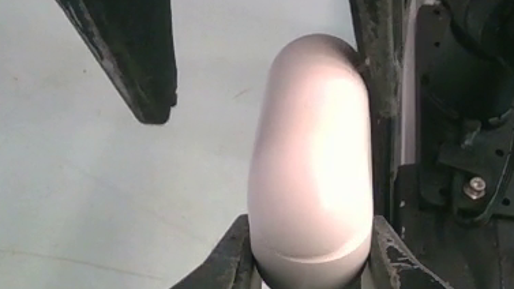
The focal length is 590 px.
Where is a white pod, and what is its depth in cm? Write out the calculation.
Pixel: (308, 186)
Opposite edges: (250, 169), (370, 169)
Apparent size = 370 − 250 = 120 px
True size ≈ 2.4 cm
Depth = focal length × true size ÷ apparent size = 590 × 2.4 ÷ 120 = 11.8 cm
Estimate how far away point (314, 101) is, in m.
0.123
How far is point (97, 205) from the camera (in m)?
0.340
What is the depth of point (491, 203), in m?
0.361
